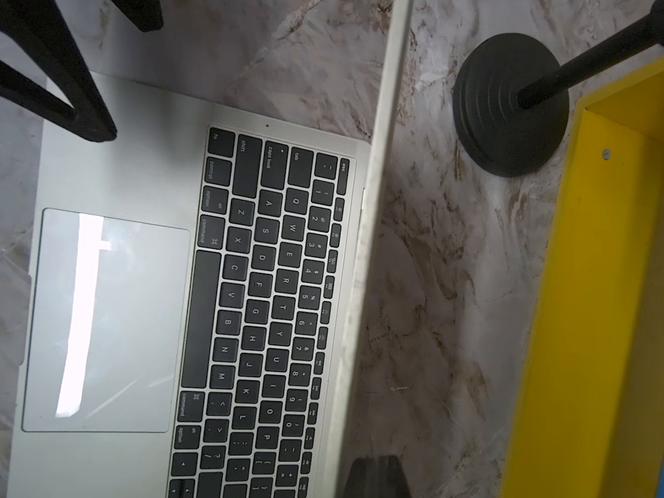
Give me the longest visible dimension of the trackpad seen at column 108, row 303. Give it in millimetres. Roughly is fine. The span of the trackpad seen at column 108, row 303 along its longest direction is 139 mm.
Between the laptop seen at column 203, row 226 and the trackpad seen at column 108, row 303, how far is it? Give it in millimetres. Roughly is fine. The real-world distance between the trackpad seen at column 108, row 303 and the laptop seen at column 203, row 226 is approximately 79 mm.
